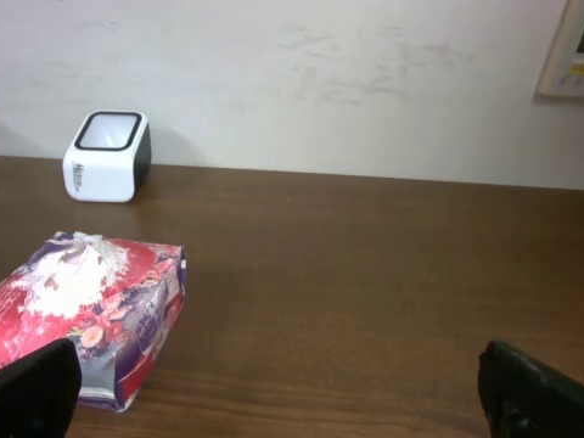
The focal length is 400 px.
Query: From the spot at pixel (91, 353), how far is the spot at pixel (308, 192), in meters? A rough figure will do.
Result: 0.38 m
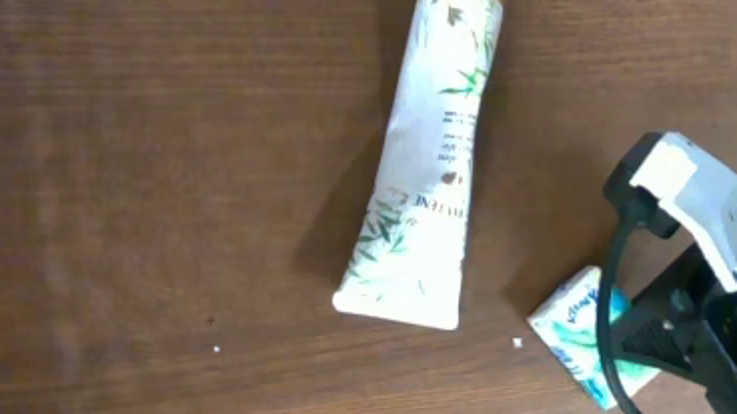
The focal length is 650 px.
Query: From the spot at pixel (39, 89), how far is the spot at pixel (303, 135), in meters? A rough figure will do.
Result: 0.14 m
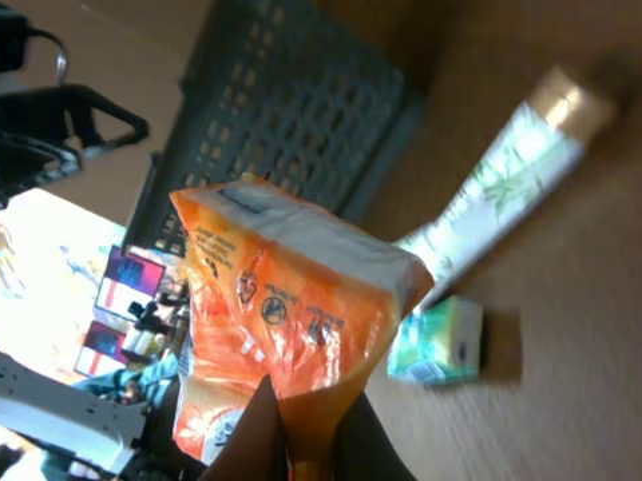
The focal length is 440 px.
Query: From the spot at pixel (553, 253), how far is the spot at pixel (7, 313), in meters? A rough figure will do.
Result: 3.49 m
